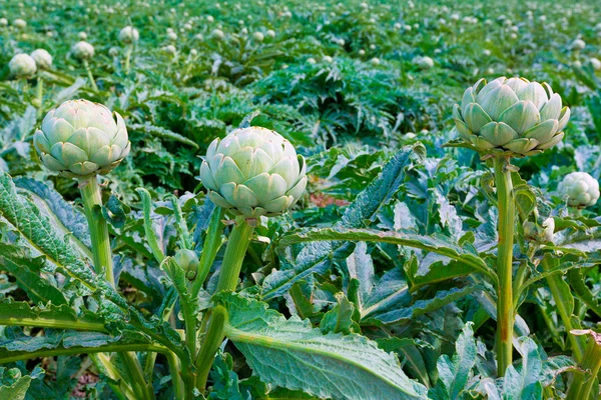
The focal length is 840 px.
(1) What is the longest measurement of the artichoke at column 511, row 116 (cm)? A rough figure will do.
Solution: Around 10cm long.
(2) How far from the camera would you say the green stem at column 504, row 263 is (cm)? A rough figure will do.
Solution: 81cm or so.
